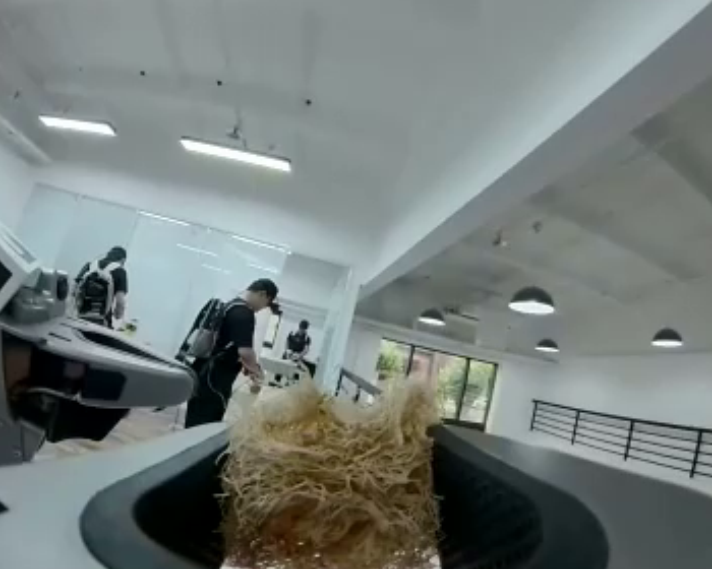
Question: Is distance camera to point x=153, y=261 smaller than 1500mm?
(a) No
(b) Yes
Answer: (a)

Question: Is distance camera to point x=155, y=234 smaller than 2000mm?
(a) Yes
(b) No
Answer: (b)

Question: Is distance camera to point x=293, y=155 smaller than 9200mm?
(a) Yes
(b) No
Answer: (a)

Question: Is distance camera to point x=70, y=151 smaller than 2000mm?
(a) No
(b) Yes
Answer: (a)

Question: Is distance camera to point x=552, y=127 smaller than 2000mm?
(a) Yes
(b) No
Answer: (a)

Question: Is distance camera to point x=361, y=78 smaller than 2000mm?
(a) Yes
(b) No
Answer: (b)

